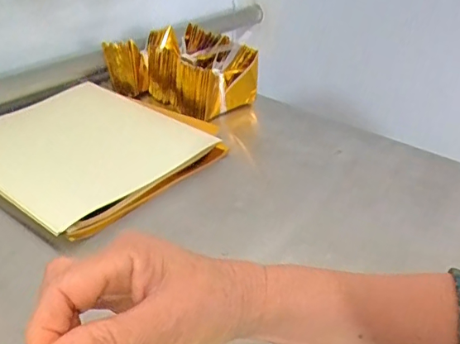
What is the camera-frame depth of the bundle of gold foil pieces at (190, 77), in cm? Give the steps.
Edges: (102, 42), (256, 92)
True span across the line of sight ≈ 22.4 cm
Span in the image = √((256 − 102)² + (92 − 42)²) = 162 px
Focal length ≈ 480 px
Distance from the camera = focal length × true span ÷ span in the image = 480 × 22.4 ÷ 162 = 66.4 cm
